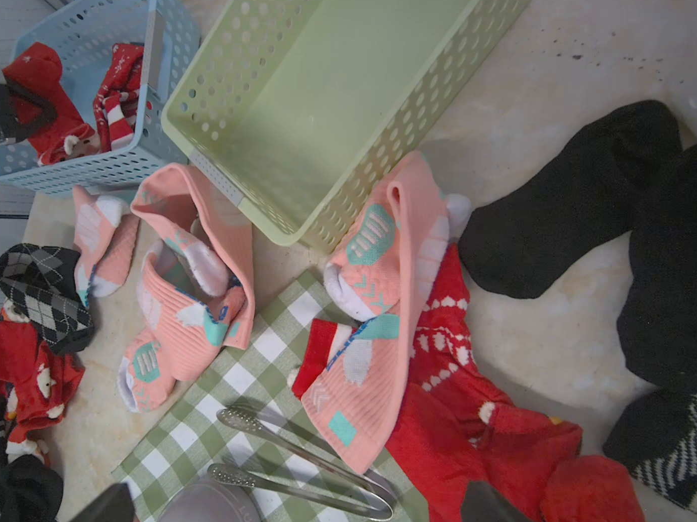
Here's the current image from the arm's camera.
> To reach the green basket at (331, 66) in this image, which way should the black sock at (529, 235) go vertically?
Up
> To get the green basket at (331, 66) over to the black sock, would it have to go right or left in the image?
Right
